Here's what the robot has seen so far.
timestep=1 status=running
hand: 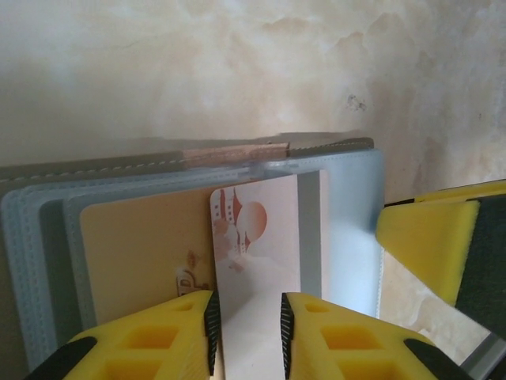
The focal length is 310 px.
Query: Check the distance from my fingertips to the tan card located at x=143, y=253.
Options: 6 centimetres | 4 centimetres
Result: 4 centimetres
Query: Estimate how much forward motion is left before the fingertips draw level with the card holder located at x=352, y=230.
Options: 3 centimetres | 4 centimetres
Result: 4 centimetres
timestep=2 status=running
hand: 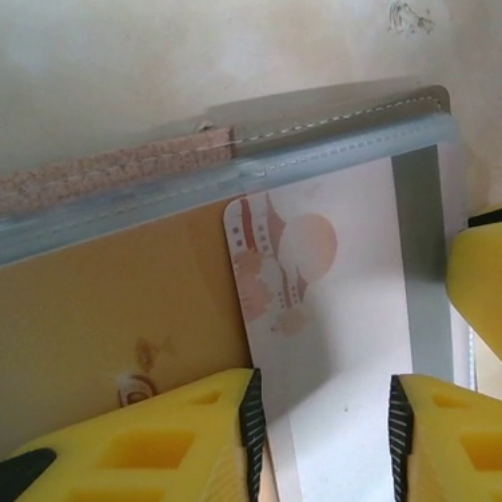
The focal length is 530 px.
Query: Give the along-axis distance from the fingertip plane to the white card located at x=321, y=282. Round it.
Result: 1 centimetre.
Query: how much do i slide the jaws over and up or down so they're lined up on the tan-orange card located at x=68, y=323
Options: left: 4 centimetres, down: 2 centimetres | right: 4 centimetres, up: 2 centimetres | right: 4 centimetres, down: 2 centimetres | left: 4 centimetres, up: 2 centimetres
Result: left: 4 centimetres, up: 2 centimetres
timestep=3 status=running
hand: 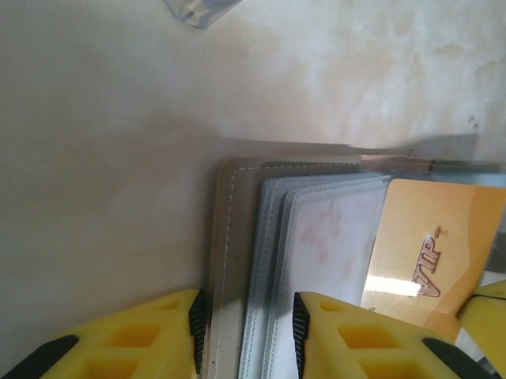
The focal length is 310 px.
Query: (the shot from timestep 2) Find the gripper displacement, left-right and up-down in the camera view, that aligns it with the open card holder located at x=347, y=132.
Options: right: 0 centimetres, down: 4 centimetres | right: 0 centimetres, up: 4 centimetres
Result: right: 0 centimetres, up: 4 centimetres
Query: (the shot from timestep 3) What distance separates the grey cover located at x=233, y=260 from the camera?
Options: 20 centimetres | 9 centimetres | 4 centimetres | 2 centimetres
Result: 9 centimetres
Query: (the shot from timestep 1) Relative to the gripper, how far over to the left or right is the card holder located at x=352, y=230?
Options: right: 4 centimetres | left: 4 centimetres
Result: right: 4 centimetres
